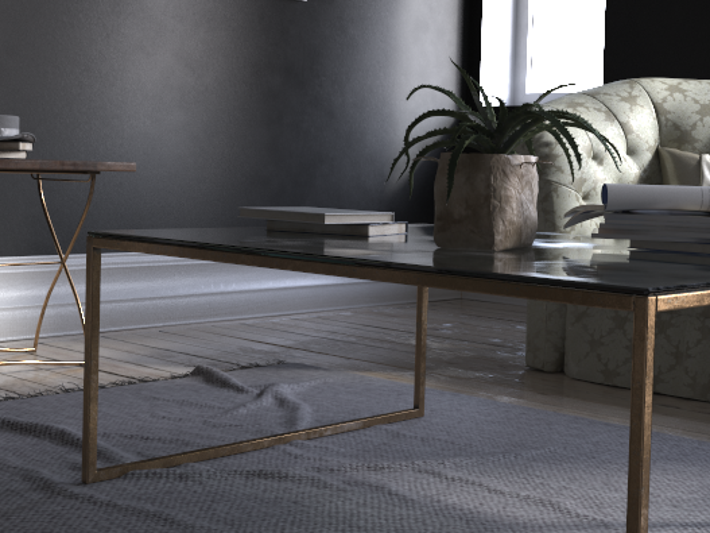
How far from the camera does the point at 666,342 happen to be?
12.8ft

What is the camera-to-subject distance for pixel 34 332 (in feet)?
16.2

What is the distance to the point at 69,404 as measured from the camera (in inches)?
142

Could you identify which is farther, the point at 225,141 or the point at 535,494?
the point at 225,141

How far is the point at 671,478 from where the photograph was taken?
282cm

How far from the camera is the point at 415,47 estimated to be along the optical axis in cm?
636

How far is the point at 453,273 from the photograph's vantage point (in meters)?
1.93

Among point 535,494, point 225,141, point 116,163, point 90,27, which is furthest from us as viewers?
point 225,141

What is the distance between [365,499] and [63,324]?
8.82ft

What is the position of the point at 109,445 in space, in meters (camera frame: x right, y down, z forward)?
(-0.61, 0.45, 3.09)

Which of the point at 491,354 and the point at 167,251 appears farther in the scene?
the point at 491,354

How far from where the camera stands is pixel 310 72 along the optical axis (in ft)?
19.2

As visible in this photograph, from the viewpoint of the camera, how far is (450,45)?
6554 mm

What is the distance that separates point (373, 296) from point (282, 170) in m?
0.88

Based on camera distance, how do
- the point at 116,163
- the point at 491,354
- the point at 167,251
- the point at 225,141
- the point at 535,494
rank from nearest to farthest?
the point at 167,251 < the point at 535,494 < the point at 116,163 < the point at 491,354 < the point at 225,141

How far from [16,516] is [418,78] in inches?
169

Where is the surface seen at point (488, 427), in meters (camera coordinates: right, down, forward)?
(0.38, 0.45, 3.36)

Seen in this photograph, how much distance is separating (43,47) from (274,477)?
107 inches

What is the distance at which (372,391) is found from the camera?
12.7 ft

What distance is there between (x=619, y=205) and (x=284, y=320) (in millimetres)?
3363

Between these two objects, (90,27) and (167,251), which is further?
(90,27)

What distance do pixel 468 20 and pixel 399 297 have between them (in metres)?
1.62

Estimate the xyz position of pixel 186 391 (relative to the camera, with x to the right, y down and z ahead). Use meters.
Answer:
(-0.52, 0.39, 3.82)
